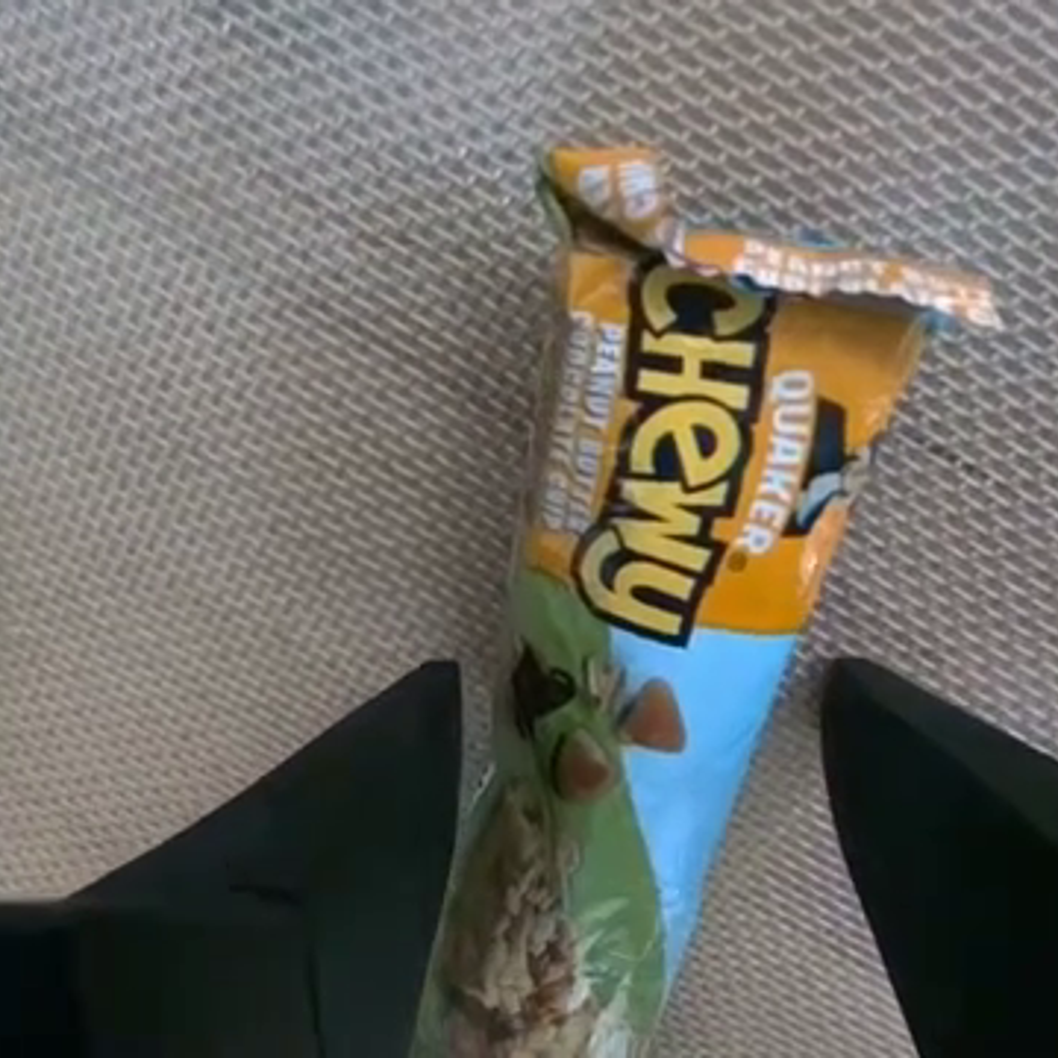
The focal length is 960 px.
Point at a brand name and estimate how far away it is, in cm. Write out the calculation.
Position in the image: (645, 562)
Edges: (636, 629), (710, 281)
Size in the image = √((710 - 636)² + (629 - 281)²) = 356 px
Physical size ≈ 3.2 cm
Distance from the camera = focal length × physical size / size in the image = 960 × 3.2 / 356 = 8.6 cm
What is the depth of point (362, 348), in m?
0.106
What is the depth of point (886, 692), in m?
0.093
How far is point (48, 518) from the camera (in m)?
0.118
